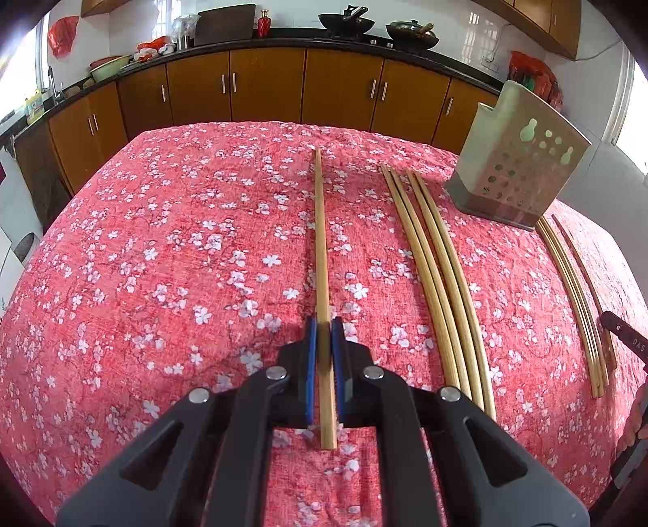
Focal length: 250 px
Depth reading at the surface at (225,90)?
~39.1 inches

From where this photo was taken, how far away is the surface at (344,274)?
~6.2 inches

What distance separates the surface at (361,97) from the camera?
~41.9 inches

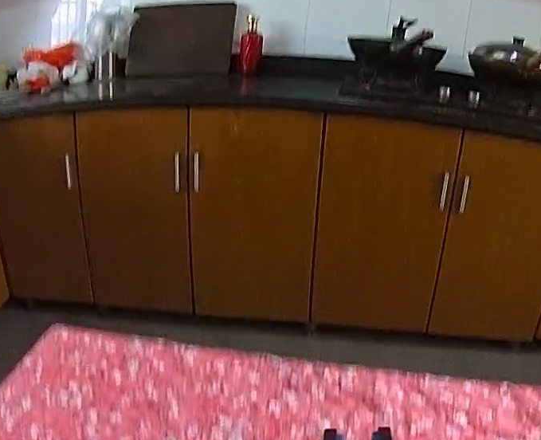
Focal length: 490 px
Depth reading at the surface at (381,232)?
~55.6 inches

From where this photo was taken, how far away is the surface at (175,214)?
~58.7 inches

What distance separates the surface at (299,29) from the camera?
~70.6 inches

